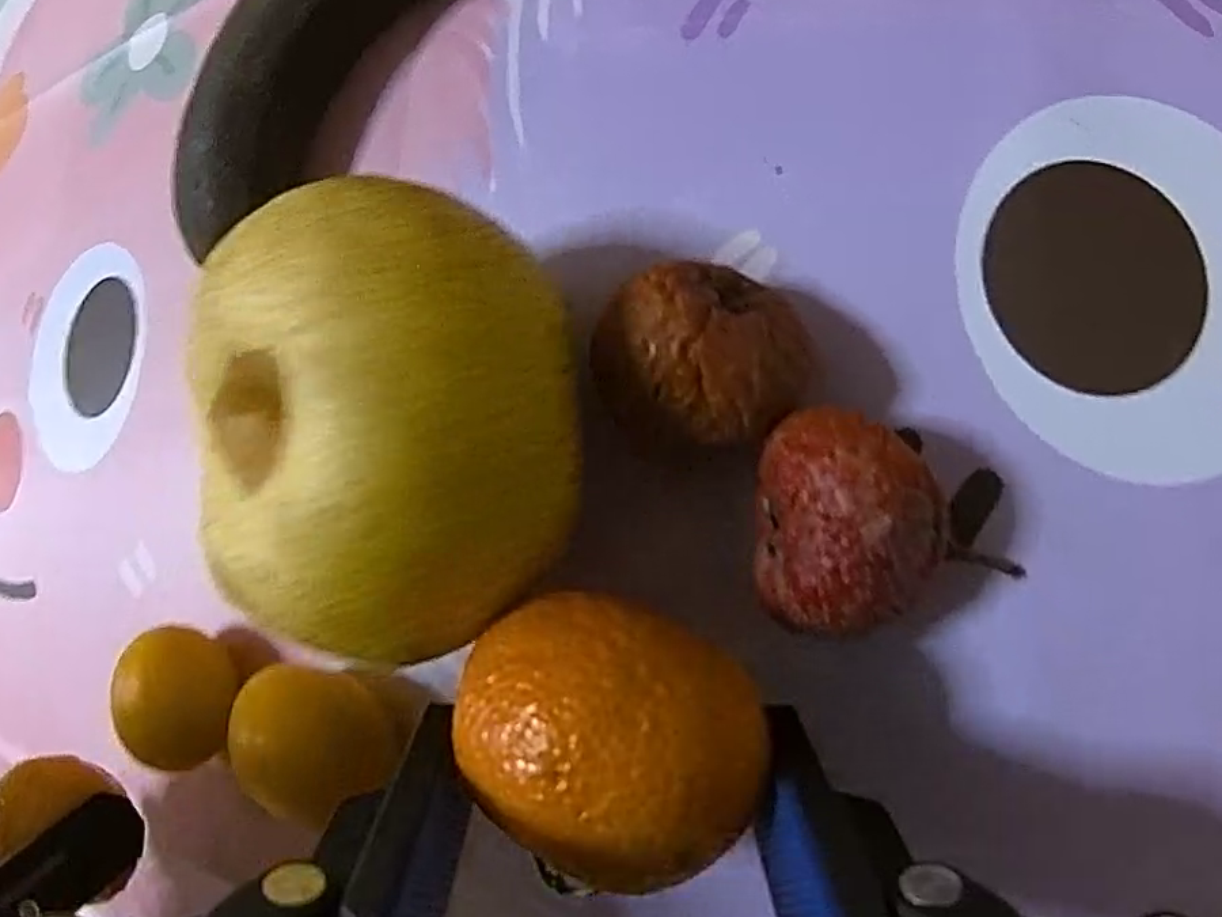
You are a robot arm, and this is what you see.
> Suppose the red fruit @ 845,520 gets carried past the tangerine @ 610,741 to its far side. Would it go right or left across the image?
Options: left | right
left
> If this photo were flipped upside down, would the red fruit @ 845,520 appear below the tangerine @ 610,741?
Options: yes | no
yes
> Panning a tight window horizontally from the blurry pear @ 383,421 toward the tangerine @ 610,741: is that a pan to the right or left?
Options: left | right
right
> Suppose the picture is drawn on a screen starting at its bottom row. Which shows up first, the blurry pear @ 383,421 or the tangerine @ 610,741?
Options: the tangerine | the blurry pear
the tangerine
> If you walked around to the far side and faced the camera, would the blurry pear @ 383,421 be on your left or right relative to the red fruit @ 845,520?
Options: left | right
right
